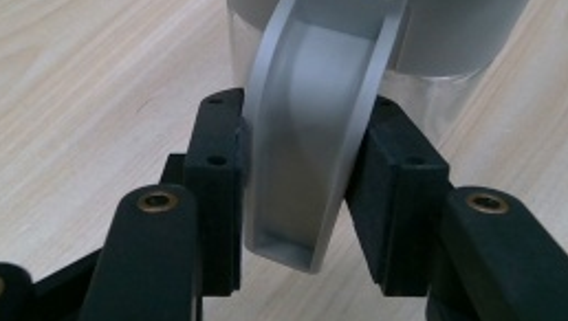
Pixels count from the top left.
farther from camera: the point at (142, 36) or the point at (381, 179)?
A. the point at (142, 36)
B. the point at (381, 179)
A
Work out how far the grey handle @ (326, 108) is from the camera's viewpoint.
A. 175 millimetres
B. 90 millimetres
B
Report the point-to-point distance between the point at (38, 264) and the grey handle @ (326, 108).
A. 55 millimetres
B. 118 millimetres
B
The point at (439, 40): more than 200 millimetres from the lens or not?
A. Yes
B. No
B
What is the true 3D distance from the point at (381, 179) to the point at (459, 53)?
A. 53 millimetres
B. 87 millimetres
A
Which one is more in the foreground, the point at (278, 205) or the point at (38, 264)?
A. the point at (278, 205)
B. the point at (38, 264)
A
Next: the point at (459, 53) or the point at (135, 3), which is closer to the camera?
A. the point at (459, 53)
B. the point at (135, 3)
A
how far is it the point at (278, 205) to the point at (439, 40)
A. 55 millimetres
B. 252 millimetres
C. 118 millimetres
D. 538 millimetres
A
